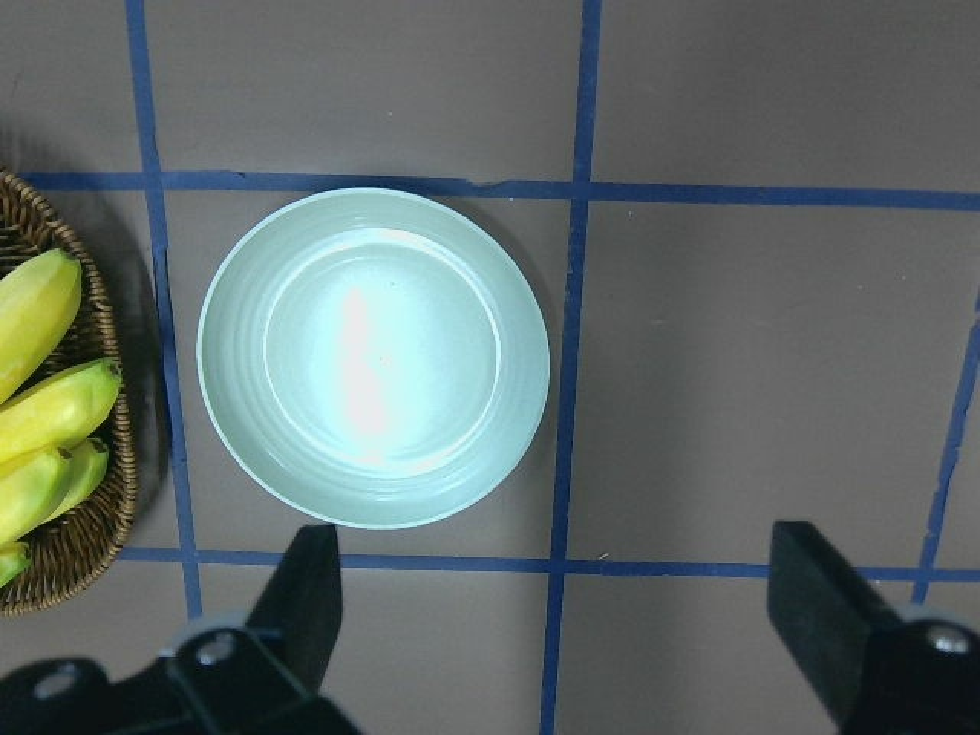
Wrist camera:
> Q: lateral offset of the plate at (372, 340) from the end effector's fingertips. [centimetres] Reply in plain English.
9.3 cm left, more or less.
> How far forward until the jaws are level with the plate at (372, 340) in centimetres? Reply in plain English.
The plate at (372, 340) is 26.1 cm ahead.
